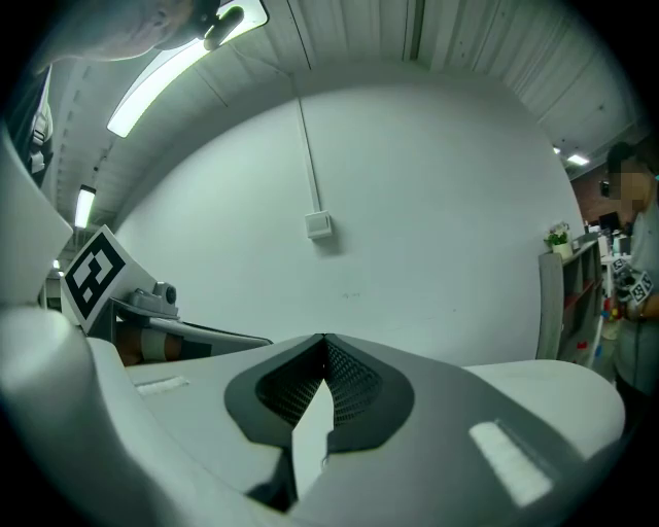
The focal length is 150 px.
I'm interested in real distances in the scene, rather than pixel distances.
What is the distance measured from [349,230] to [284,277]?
11.83 inches

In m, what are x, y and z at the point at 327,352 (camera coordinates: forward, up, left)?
(0.094, -0.060, 0.001)

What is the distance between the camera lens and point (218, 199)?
0.69 meters

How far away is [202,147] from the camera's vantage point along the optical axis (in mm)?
780

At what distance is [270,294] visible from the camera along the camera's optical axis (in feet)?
1.93

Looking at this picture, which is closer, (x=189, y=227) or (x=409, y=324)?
(x=409, y=324)

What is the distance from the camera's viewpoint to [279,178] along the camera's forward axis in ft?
2.03

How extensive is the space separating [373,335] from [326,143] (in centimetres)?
79.8

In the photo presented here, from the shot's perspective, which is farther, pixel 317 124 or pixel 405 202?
pixel 317 124

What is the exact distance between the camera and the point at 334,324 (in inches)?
20.96

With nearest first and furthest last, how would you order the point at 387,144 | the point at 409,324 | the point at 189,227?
the point at 409,324 < the point at 387,144 < the point at 189,227

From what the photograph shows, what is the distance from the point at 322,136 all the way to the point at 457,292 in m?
0.85

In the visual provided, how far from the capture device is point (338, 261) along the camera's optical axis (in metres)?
0.55

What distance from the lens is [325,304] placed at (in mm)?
544

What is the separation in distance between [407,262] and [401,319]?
0.20 meters

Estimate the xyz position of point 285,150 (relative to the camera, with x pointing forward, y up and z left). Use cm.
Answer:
(62.5, 52.2, 20.3)

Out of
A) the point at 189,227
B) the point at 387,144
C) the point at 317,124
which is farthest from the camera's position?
the point at 189,227

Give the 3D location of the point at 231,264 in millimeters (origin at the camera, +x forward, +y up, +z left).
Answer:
(637, -9, 442)

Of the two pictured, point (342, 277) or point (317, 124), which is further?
point (317, 124)

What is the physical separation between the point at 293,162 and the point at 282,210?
0.23 meters

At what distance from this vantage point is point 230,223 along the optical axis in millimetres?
654

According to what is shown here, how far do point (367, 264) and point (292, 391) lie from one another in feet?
1.60

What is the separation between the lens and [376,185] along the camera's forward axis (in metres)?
0.54
